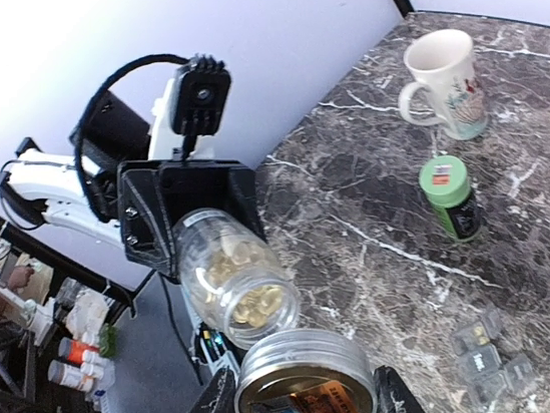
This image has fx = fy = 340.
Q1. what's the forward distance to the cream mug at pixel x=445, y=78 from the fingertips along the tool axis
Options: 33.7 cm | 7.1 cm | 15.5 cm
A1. 33.7 cm

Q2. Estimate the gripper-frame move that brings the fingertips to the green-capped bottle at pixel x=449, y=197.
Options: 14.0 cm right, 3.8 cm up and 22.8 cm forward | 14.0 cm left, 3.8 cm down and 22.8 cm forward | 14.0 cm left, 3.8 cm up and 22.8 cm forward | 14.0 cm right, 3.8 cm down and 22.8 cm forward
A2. 14.0 cm right, 3.8 cm down and 22.8 cm forward

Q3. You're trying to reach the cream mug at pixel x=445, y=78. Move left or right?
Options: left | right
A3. right

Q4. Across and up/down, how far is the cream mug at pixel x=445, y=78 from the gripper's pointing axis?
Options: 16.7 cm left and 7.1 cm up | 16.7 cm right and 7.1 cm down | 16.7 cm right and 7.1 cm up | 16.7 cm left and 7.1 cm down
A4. 16.7 cm right and 7.1 cm up

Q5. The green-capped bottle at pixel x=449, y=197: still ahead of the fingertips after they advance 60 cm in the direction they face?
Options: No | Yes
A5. No

